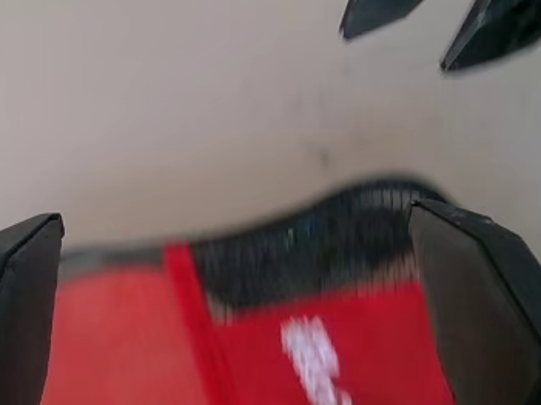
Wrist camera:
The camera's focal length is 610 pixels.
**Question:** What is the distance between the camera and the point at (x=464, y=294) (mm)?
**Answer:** 101 mm

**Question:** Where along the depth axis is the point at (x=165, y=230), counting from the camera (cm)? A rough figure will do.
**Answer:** 30 cm

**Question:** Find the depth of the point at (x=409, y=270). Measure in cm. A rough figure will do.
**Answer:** 25 cm

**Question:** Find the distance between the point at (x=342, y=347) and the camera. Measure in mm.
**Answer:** 222 mm

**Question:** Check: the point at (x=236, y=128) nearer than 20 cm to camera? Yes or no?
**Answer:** No

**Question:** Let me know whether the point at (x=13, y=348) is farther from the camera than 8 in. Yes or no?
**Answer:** No

